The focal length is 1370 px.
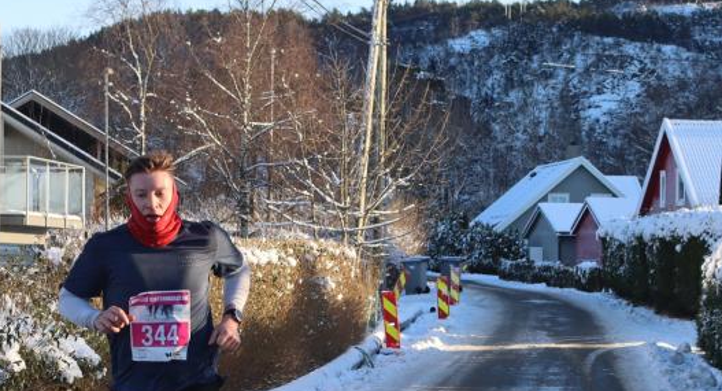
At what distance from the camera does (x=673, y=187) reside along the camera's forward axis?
189 feet

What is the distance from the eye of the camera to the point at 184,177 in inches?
1444

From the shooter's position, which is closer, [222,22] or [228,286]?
[228,286]

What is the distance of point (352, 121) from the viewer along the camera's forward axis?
91.1 feet

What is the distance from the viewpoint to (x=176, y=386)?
5549 mm

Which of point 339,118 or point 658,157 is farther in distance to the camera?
point 658,157

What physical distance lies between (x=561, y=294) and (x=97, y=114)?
97.6ft

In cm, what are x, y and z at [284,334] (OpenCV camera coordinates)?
(-90, 162, 1597)

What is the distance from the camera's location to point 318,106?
31050mm

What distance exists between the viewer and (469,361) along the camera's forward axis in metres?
20.6

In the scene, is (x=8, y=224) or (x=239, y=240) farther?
(x=8, y=224)

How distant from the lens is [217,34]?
3164 cm

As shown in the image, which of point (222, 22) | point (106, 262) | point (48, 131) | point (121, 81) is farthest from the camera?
point (121, 81)

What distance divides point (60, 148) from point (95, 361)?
30781 millimetres

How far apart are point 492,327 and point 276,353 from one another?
582 inches

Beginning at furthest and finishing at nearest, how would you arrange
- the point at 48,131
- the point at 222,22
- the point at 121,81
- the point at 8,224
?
the point at 121,81 → the point at 48,131 → the point at 222,22 → the point at 8,224

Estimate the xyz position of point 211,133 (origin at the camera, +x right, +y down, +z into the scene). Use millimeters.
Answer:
(-3033, -1248, 27909)

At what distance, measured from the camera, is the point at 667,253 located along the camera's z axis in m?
31.9

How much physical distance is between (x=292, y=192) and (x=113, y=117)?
27.2m

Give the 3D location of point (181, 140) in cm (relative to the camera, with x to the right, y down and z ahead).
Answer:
(-538, -164, 4119)

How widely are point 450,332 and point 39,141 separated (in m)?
15.0

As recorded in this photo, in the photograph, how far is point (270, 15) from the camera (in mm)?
29821

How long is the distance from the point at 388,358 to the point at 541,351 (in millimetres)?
3016
